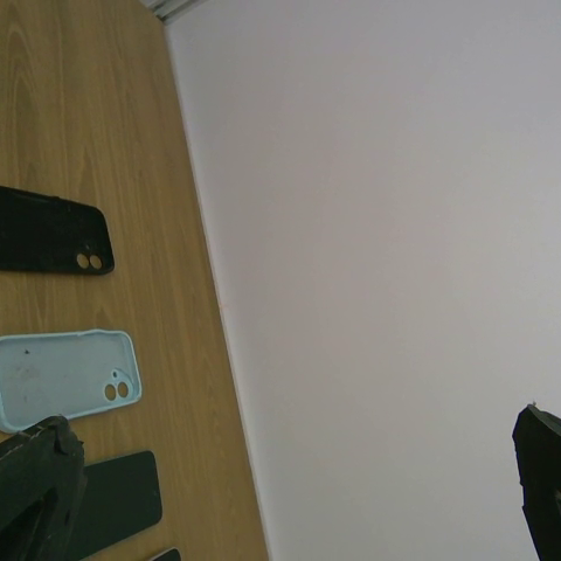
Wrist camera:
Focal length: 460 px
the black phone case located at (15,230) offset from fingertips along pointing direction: 12.2 inches
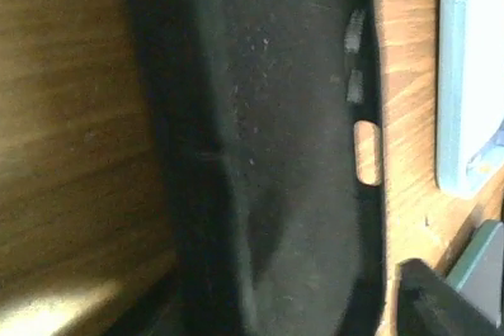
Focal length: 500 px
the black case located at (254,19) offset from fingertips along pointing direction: 0.7 inches
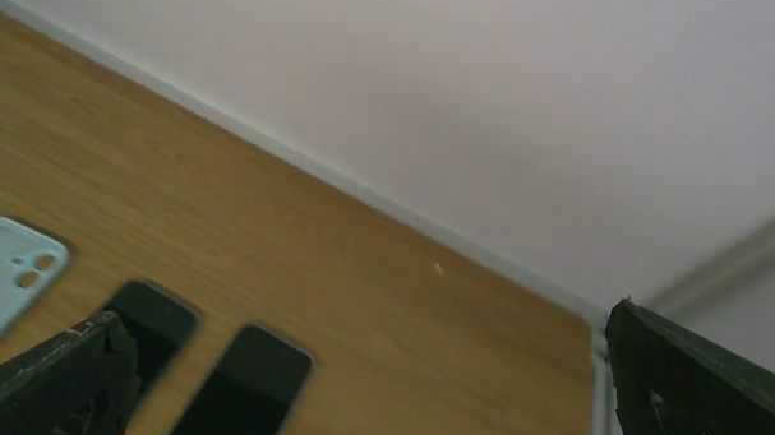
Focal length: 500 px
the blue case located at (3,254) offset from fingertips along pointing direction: 9.8 inches
